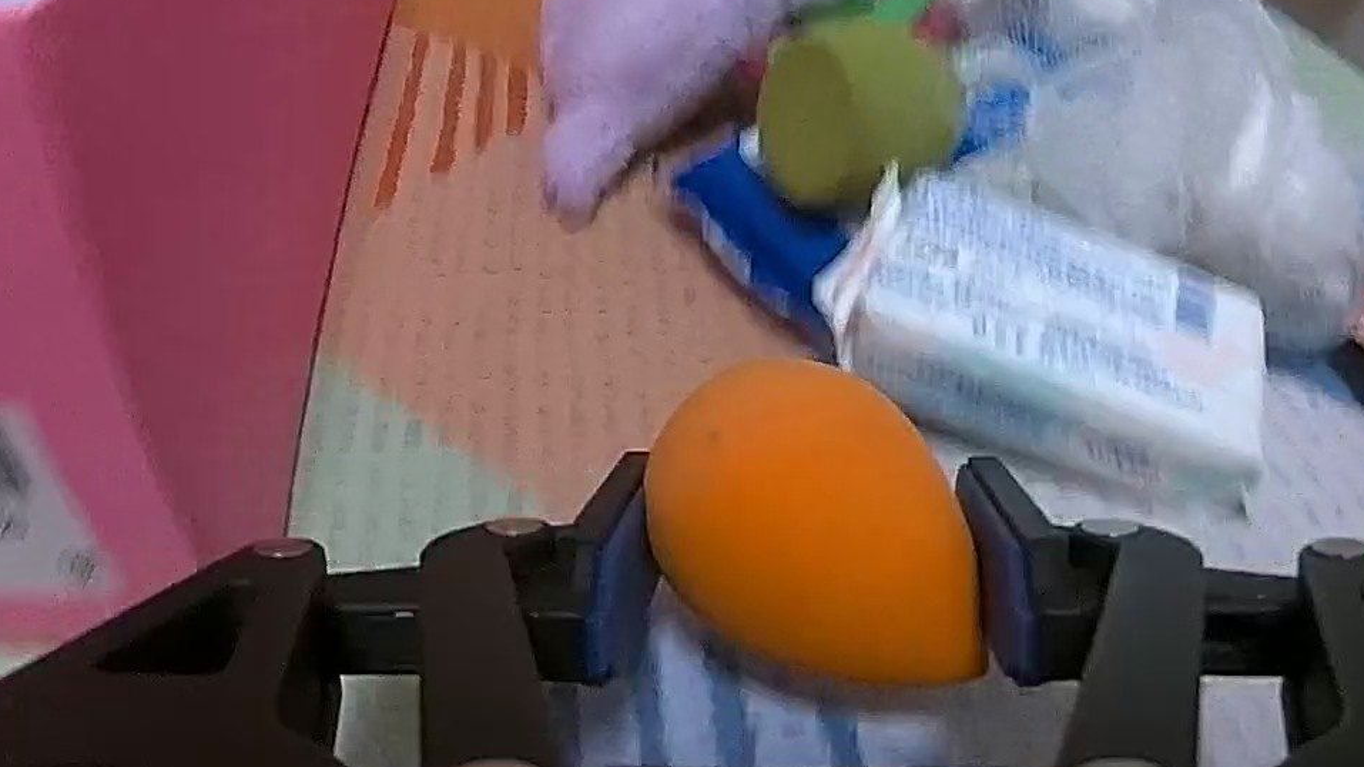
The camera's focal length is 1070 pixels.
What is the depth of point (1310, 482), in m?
0.189
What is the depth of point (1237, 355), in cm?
18.4
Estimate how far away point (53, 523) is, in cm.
11.9
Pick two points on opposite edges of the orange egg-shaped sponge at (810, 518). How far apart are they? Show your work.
Actual span ≈ 4.1 cm
Edge pixels: (798, 361), (822, 672)
Span in the image = √((822 − 798)² + (672 − 361)²) = 312 px
